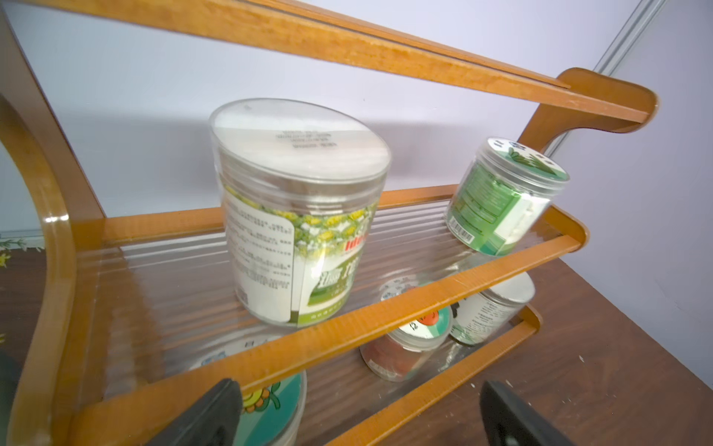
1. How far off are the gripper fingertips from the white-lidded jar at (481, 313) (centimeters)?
26.3 centimeters
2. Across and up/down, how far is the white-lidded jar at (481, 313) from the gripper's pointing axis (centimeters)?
right 15.3 centimeters, down 12.4 centimeters
